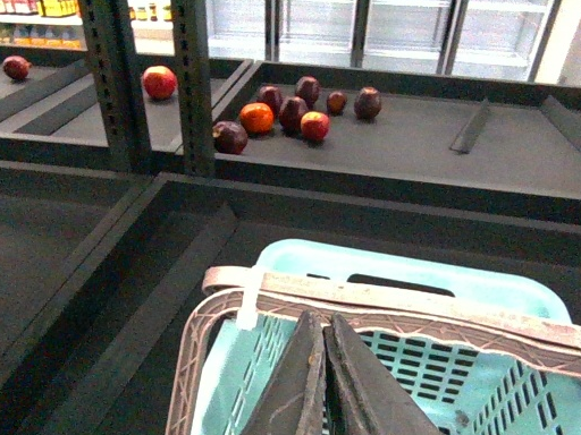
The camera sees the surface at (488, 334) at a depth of 23.6 cm.
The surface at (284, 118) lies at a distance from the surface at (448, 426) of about 88.4 cm.
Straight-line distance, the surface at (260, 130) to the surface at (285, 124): 7.5 cm.
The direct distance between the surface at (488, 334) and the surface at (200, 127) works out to 65.9 cm.
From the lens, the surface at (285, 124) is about 121.5 cm away.
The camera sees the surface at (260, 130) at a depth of 118.5 cm.
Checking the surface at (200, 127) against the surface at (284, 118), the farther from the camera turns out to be the surface at (284, 118).
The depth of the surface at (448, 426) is 51.1 cm.
